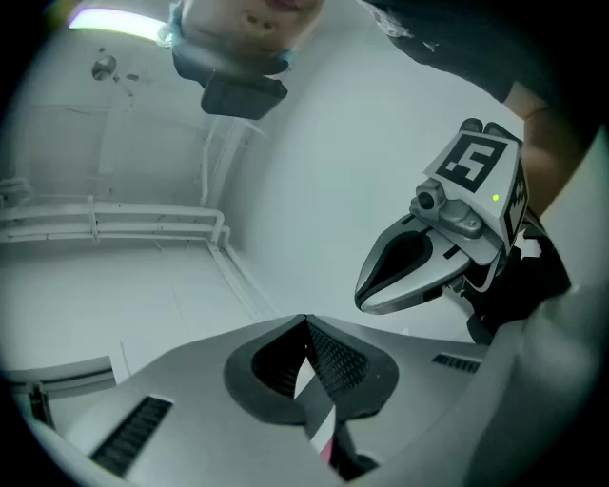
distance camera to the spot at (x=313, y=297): 4.2 ft
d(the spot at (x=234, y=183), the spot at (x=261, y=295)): 5.2 ft
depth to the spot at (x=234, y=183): 6.1 ft
